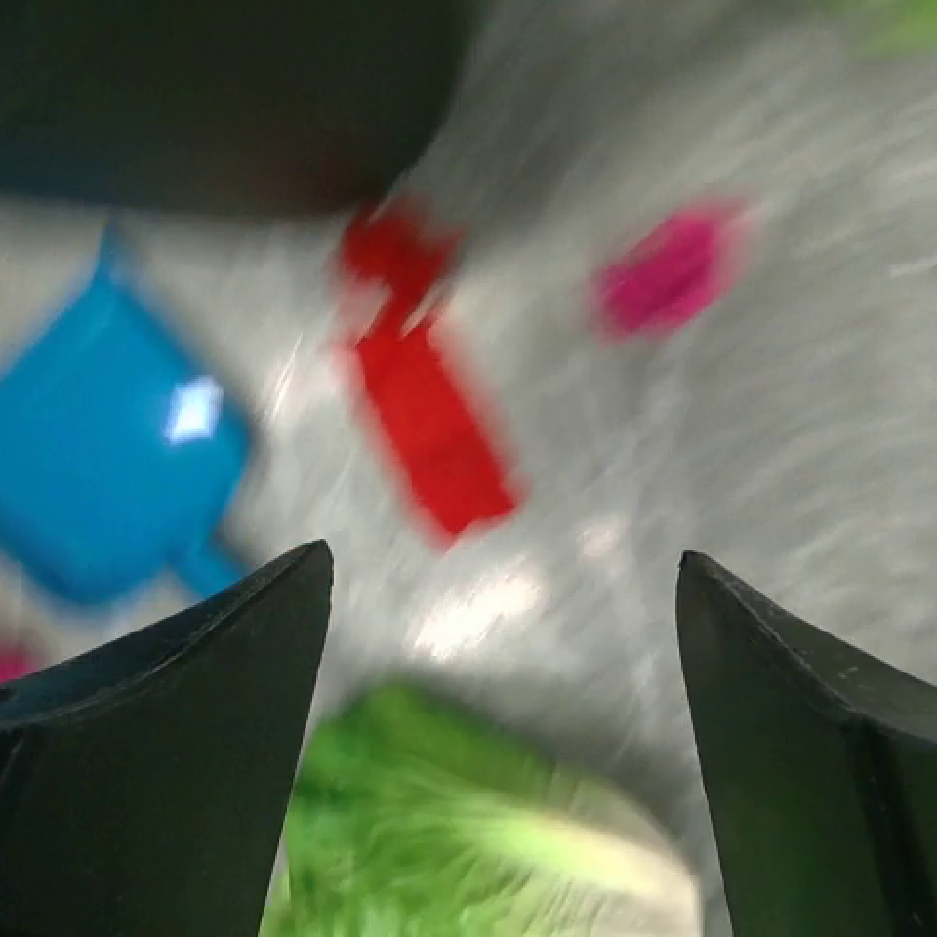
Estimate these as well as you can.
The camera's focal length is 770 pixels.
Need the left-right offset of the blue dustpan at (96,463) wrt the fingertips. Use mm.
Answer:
Left 187 mm
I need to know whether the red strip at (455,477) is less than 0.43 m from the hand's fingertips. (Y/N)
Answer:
Y
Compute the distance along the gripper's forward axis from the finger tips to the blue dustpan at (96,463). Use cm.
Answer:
13.1 cm
